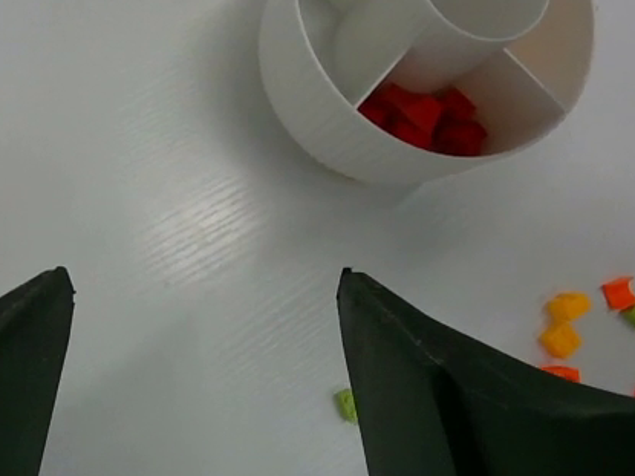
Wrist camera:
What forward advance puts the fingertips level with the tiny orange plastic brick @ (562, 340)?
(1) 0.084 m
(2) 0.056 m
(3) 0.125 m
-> (1)
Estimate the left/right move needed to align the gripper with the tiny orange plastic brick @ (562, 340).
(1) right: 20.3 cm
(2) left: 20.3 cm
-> (1)
